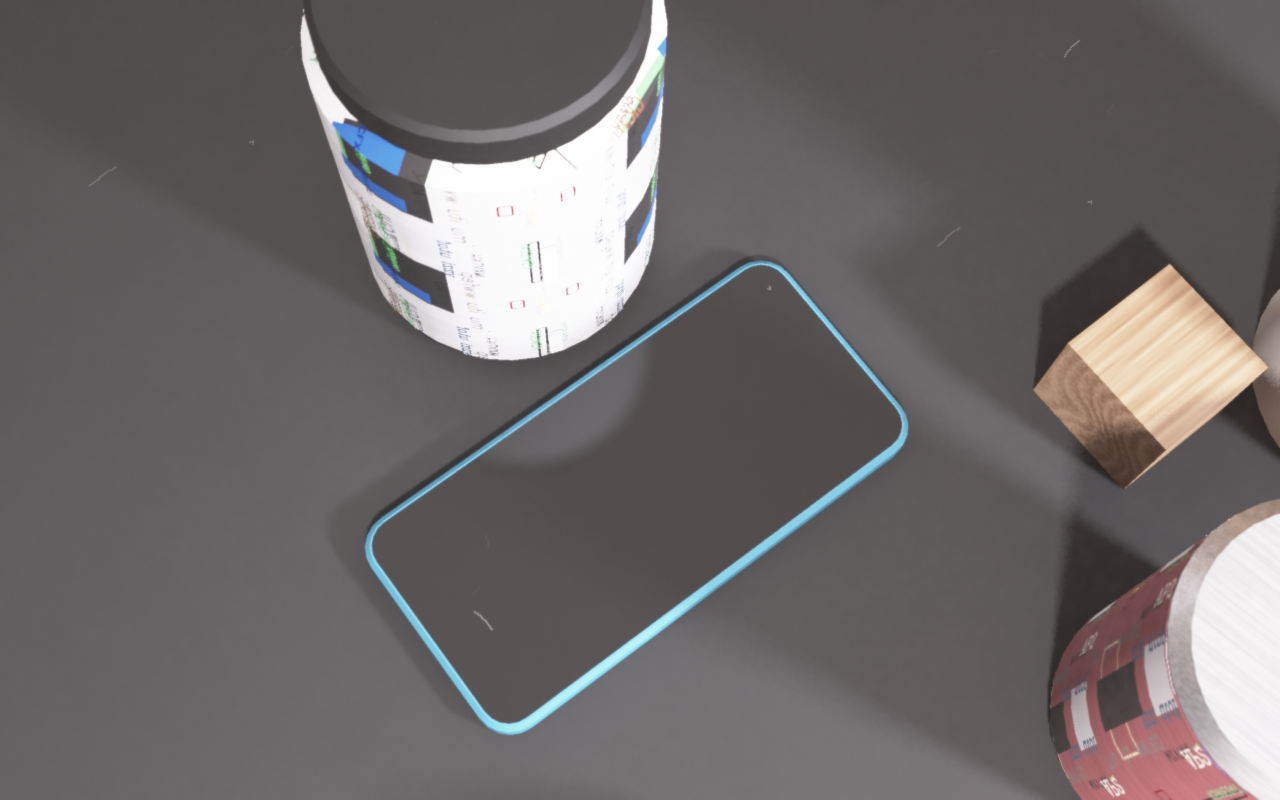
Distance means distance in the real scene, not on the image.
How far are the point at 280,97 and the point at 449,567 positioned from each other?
165 mm

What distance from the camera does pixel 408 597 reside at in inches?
18.22

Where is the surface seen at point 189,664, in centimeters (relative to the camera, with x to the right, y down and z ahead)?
(-12.7, 7.4, 46.4)

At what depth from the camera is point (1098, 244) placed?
1.678 feet

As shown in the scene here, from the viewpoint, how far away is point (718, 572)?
46.7 cm

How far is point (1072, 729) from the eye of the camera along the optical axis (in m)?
0.438

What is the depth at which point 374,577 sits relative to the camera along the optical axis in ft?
1.551

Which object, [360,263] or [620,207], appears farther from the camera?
[360,263]

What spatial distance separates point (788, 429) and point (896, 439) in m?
0.032

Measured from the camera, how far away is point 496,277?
43.0 cm

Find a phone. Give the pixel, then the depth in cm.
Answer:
[634, 495], 47.4 cm

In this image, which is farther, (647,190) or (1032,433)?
(1032,433)

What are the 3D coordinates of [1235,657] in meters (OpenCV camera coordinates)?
(0.130, 0.056, 0.359)

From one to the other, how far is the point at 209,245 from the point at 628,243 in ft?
0.455

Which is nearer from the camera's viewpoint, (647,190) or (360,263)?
(647,190)

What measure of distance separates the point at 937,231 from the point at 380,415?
0.591 feet

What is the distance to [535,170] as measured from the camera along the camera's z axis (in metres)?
0.383

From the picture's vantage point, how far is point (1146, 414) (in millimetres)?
452
